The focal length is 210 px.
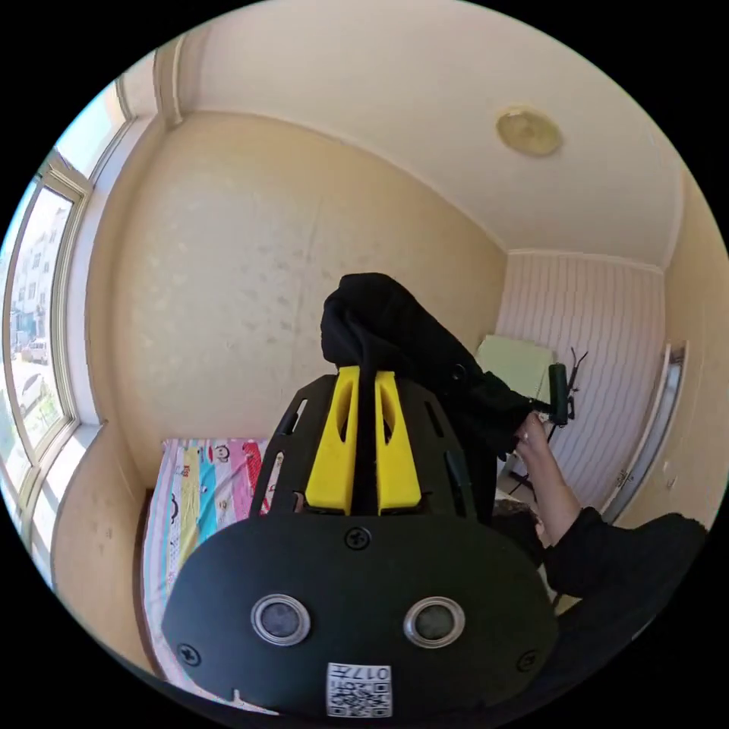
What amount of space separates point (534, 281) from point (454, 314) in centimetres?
139.2

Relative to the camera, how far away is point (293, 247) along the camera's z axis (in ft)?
4.271

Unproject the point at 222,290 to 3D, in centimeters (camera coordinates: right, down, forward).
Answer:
(-95.2, -53.8, 114.9)

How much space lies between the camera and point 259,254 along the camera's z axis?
3.941 feet

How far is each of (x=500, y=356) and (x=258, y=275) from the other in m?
2.714

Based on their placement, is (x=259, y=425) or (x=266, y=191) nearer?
(x=266, y=191)

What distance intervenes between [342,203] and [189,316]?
1.386 metres

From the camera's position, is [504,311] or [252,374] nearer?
[252,374]

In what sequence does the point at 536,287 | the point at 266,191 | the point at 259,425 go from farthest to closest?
1. the point at 536,287
2. the point at 259,425
3. the point at 266,191

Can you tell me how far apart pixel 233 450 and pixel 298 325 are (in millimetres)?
1042

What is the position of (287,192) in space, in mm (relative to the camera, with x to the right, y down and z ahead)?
(-573, -1284, 1139)

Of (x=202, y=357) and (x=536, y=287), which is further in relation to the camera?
(x=536, y=287)

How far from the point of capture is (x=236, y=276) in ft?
3.843

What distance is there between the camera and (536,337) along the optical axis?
220.4cm

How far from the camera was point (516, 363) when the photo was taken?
88.02 inches

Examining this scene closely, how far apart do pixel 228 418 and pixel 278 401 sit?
418 mm

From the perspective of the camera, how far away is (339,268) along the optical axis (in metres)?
1.510

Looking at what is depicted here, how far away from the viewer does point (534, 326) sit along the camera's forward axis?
7.285 ft

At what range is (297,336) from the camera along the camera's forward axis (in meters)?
1.508

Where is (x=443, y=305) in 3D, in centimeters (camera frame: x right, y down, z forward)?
(79.8, -71.3, 212.6)

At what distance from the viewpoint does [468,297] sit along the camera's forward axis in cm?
229.4

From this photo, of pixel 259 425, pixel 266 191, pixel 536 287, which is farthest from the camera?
pixel 536 287

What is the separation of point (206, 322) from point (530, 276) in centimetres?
360.3
